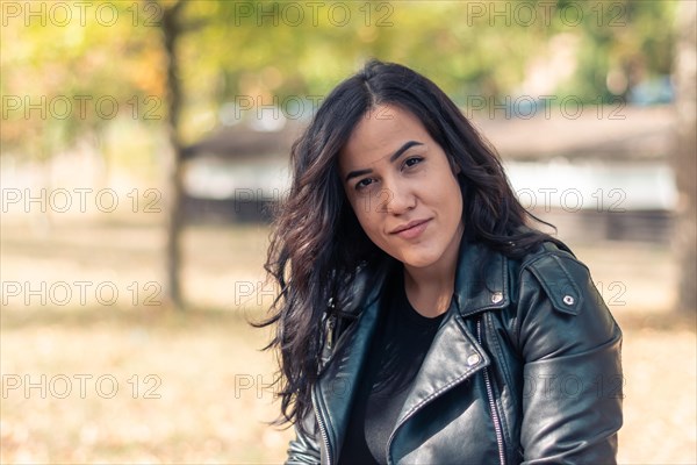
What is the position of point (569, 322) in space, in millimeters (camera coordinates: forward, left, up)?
(2252, -514, -209)

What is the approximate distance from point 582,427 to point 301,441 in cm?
110

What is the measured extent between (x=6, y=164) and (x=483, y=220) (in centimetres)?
3506

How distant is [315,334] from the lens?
115 inches

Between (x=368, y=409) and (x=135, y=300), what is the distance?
39.4 ft

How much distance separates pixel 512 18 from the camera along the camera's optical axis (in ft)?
82.7

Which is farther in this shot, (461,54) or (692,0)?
(461,54)

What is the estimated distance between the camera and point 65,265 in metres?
19.8

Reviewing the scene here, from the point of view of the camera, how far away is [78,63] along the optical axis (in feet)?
65.4

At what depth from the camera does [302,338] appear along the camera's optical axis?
9.46 feet

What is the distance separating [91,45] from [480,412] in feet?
36.6

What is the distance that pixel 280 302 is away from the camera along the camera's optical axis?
10.5 feet

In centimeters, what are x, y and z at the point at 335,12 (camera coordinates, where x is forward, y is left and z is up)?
(1380, 19, 313)

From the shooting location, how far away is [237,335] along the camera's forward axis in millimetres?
11391

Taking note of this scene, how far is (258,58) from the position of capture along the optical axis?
570 inches

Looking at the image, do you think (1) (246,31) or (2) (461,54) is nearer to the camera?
(1) (246,31)

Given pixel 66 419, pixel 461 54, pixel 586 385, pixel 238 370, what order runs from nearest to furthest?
pixel 586 385, pixel 66 419, pixel 238 370, pixel 461 54

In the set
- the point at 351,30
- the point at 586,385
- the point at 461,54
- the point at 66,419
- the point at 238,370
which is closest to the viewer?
the point at 586,385

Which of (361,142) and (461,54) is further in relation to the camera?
(461,54)

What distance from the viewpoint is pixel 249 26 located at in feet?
42.7

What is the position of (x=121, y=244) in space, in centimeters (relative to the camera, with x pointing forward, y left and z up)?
(2550, 597, -32)

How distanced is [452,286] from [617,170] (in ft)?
73.4

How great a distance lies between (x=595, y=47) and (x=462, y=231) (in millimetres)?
31496
